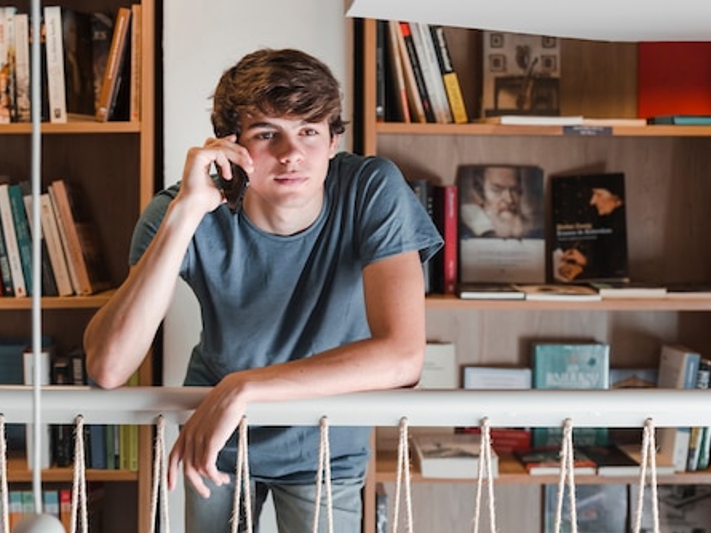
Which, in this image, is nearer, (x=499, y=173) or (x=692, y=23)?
(x=692, y=23)

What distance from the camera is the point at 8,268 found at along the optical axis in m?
2.60

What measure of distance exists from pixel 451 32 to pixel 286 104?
1.19m

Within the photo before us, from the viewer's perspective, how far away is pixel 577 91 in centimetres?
285

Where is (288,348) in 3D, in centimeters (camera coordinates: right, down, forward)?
(-10, 13, 179)

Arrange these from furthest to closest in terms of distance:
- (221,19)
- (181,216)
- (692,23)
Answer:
(221,19), (181,216), (692,23)

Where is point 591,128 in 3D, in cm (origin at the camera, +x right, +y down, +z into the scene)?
(53, -31, 259)

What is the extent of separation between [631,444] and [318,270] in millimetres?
1369

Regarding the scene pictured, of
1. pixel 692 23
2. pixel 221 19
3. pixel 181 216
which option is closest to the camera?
pixel 692 23

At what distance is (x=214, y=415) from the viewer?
1.25 meters

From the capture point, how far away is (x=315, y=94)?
1718 mm

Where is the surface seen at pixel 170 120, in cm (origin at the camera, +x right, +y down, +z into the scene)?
(-41, -32, 251)

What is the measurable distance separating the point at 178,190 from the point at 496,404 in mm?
738

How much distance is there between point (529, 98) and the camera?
277cm

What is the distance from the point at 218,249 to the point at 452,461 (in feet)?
3.57

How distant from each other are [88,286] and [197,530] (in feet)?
3.22

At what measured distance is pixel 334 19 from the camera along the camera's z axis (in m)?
2.50

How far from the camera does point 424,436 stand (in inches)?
112

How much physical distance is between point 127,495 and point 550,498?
1060mm

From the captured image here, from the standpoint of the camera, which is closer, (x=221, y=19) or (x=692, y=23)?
(x=692, y=23)

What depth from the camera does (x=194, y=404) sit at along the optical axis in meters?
1.27

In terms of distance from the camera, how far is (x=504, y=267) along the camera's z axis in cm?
282

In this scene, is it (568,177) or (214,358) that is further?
(568,177)
